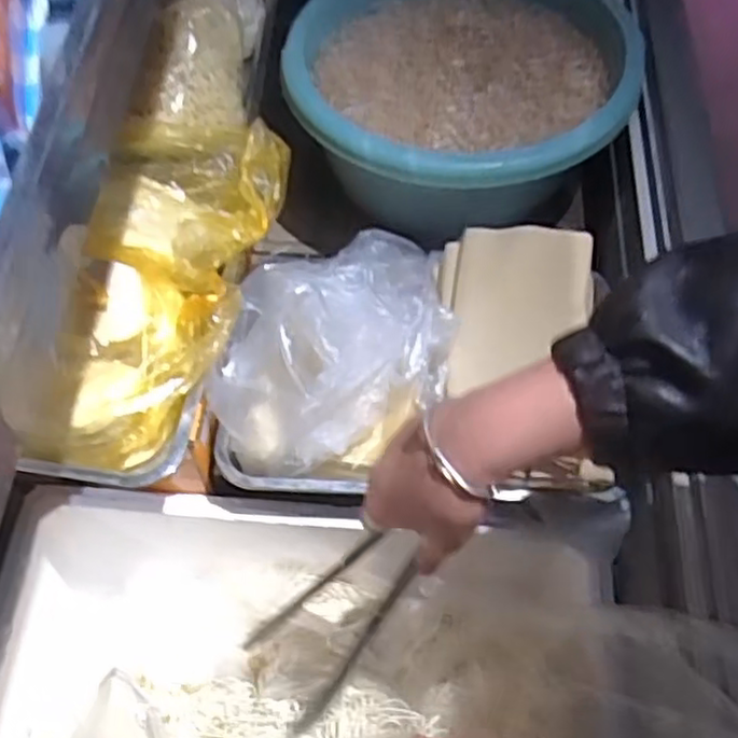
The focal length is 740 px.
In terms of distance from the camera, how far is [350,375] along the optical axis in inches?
25.84

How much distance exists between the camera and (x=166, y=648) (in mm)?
810

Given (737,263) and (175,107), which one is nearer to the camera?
(737,263)

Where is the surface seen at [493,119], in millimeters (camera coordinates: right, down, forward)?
(129, -252, 893)

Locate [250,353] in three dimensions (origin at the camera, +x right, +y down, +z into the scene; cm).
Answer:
(-11.2, -0.7, 69.7)

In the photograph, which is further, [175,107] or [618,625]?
[175,107]

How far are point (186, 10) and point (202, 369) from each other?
0.41m

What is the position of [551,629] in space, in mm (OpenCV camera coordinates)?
(165, 239, 649)

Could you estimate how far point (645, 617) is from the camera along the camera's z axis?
1.861ft

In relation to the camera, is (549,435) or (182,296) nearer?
(549,435)

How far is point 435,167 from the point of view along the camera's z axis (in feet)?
2.63

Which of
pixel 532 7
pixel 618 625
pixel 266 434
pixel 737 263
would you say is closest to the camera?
pixel 737 263

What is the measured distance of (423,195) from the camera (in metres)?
0.82

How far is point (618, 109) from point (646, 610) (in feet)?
1.71

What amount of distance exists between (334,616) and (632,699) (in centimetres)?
31.3

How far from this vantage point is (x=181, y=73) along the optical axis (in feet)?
2.77

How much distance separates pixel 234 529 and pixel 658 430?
461 millimetres

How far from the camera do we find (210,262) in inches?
28.79

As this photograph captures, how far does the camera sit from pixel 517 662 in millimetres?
644

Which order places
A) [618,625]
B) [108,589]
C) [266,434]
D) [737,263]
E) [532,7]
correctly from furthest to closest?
[532,7]
[108,589]
[266,434]
[618,625]
[737,263]

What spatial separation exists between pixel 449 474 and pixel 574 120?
0.60m

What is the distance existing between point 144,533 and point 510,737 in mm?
413

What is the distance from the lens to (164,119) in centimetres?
83.6
